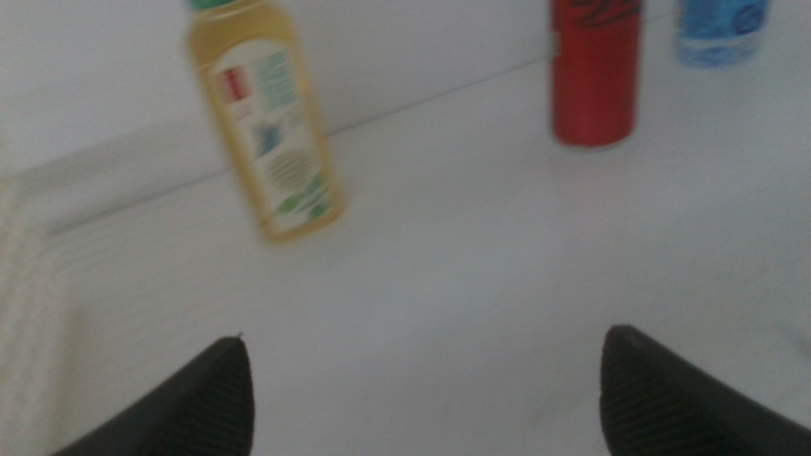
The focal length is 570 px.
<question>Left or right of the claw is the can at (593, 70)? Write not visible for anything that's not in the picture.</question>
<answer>right</answer>
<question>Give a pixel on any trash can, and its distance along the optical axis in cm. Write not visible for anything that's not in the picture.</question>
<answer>not visible</answer>
